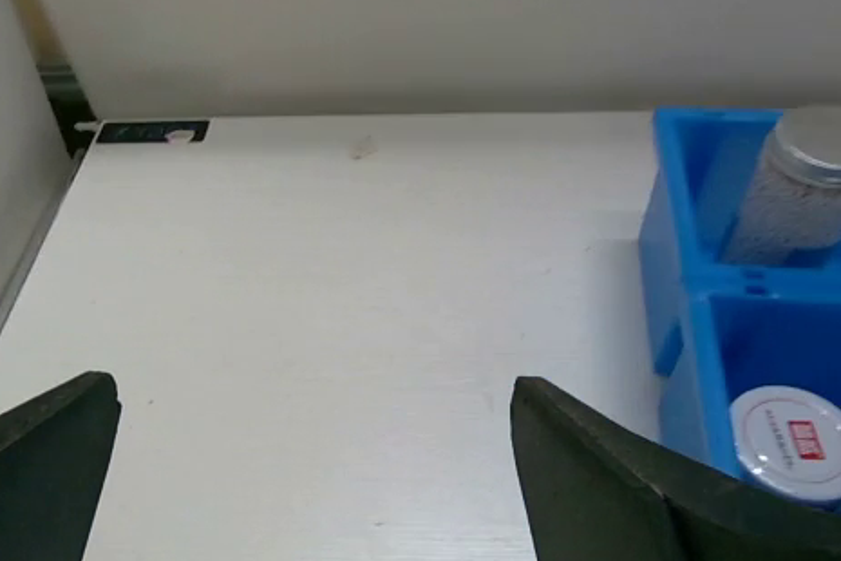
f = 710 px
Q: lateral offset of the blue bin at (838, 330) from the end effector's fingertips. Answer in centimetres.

right 27.6 centimetres

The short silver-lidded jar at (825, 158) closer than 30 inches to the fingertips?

yes

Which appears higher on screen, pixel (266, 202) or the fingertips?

pixel (266, 202)

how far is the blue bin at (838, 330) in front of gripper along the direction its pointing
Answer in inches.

6.0 inches

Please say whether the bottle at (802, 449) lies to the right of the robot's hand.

yes

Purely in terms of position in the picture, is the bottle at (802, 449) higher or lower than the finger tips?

lower

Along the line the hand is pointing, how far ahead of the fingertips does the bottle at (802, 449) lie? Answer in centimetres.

7.8 centimetres

